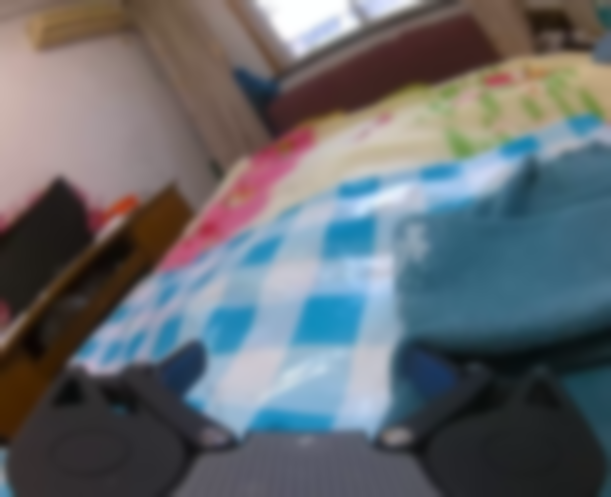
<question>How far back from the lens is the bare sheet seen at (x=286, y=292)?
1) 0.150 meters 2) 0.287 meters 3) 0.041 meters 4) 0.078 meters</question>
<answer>2</answer>
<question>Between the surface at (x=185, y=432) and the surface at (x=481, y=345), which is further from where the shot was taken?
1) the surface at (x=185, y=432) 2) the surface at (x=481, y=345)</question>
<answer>2</answer>
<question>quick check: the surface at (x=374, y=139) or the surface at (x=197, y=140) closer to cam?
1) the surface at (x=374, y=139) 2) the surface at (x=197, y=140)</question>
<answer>1</answer>
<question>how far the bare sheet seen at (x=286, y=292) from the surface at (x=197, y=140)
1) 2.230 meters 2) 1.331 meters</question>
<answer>1</answer>
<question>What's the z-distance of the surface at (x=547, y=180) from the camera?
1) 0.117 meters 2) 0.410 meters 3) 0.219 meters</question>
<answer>3</answer>
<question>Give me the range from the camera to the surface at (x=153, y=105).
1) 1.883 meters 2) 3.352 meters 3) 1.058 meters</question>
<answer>1</answer>
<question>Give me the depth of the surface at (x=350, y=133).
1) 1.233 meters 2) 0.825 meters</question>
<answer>2</answer>
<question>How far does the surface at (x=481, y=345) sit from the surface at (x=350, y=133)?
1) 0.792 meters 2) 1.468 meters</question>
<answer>1</answer>
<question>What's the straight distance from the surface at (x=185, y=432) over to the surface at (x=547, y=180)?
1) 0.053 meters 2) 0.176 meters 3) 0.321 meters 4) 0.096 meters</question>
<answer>3</answer>
